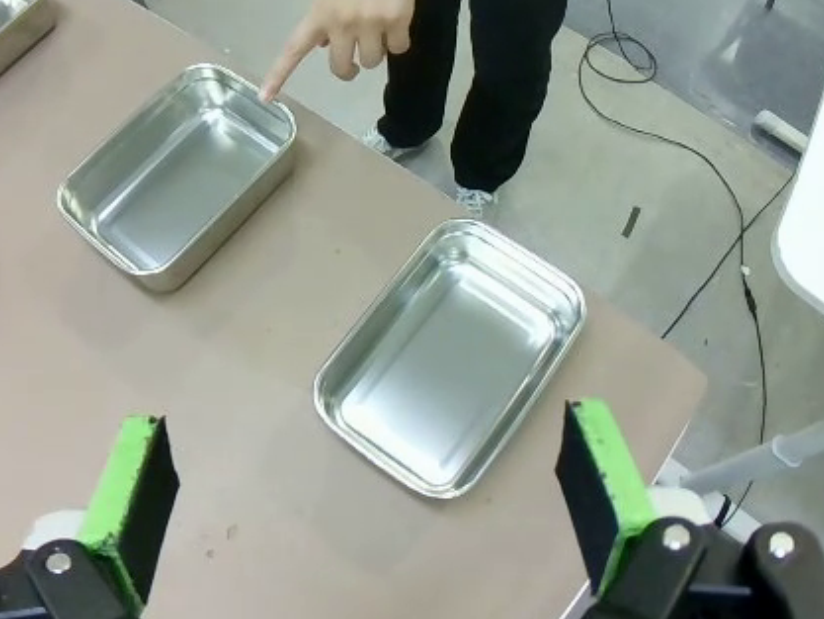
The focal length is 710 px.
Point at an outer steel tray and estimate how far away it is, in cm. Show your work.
Location: (427, 388)
Opposite edges: (377, 300), (526, 411)
Apparent size = √((526 − 377)² + (411 − 300)²) = 186 px
Physical size ≈ 13.6 cm
Depth = focal length × physical size / apparent size = 710 × 13.6 / 186 = 51.9 cm
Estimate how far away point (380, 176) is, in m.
0.600
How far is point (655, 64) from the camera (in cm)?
179.4
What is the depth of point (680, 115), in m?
1.711
